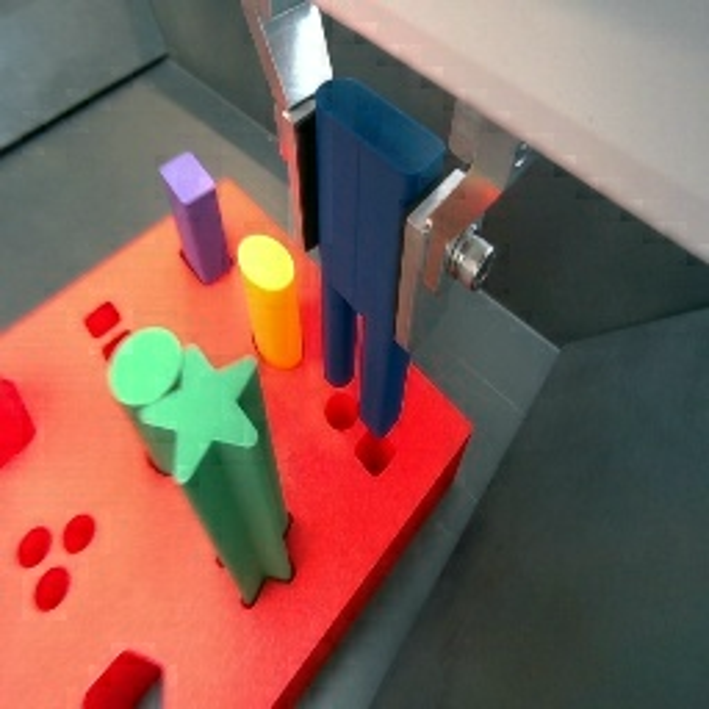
Query: Estimate how far from the lens pixel (109, 466) is. Measure in m. Number only.
Result: 0.224
Query: Quick one: pixel (516, 643) nearer the lens than pixel (594, 114)? (yes/no)
Result: No
Query: Find the distance between pixel (585, 630) and the camera. Measure in m. Number only.
Result: 0.171
Query: Distance between pixel (535, 101) and pixel (585, 630) please
Measure in m. Number only.
Result: 0.167
Query: Depth reading at pixel (535, 101), in m? Number only.
Result: 0.068
Query: Depth estimate for pixel (358, 23), please. Measure in m. Number only.
Result: 0.086
